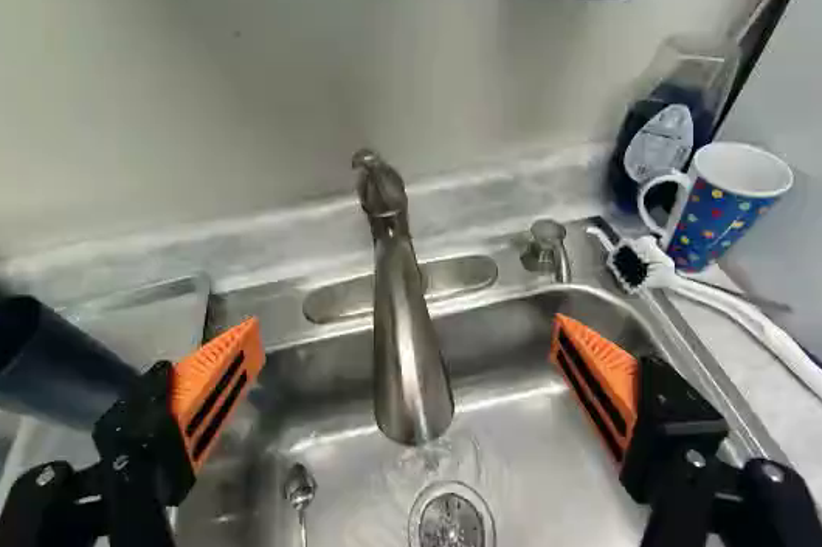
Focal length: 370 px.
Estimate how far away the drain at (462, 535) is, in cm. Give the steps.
Actual size ≈ 11.1 cm
Endpoints: (410, 535), (493, 535)
Size in the image = 493 − 410 = 83 px
Depth = focal length × actual size ÷ size in the image = 370 × 11.1 ÷ 83 = 49.5 cm
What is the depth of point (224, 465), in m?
0.443
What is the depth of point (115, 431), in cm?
10.6
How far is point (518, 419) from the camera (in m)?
0.570
